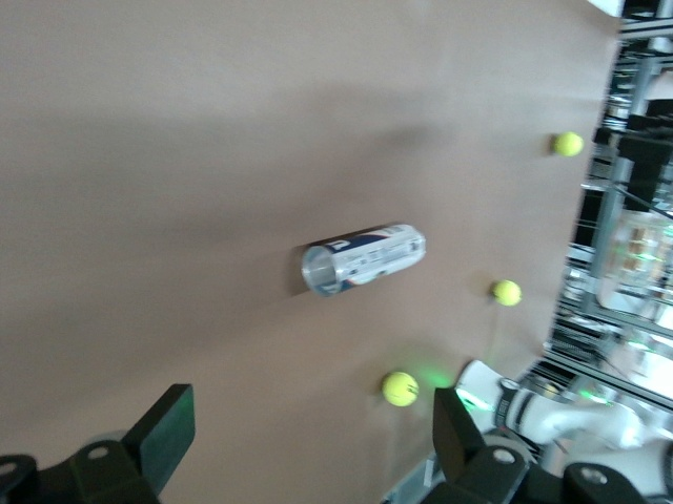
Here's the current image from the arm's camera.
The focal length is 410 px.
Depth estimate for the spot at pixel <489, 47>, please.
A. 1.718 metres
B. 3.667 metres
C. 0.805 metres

C

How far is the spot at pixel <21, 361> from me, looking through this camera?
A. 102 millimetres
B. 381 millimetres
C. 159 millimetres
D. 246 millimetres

B

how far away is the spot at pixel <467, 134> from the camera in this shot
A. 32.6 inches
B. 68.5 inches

A

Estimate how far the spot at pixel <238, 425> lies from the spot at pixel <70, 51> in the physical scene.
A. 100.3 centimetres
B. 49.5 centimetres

B

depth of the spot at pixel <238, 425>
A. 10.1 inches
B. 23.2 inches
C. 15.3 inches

B

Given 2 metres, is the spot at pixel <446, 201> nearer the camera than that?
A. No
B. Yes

B

